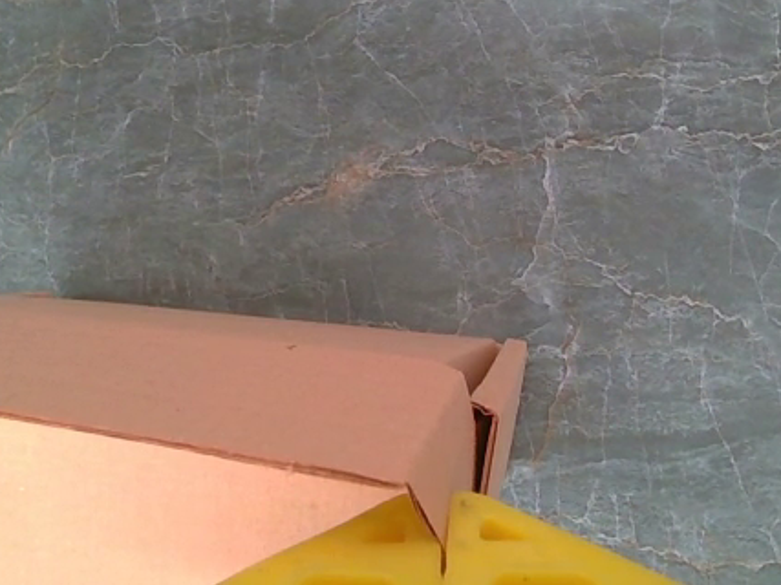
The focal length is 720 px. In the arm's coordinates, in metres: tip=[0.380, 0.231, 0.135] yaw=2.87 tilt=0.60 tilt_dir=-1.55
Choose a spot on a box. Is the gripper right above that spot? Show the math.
Box: at (130, 412)
Where the gripper would land: (526, 427)
Gap right in the picture ≈ -0.048 m
Gap up in the picture ≈ 0.014 m
Picture right, in the arm's axes = (cos(yaw), sin(yaw)) = (cos(2.87), sin(2.87)) = (-0.963, 0.268)
Picture up, in the arm's axes = (-sin(yaw), cos(yaw)) = (-0.268, -0.963)
Move = gap right * picture right + gap up * picture up = -0.048 * (-0.963, 0.268) + 0.014 * (-0.268, -0.963) = (0.042, -0.026) m
Target = tip + move = (0.380, 0.231) + (0.042, -0.026) = (0.422, 0.205) m
Length of the move = sqrt(0.042^2 + (-0.026)^2) = 0.049 m
Lined up (within 0.02 m)? 0.049 >= 0.02, so no
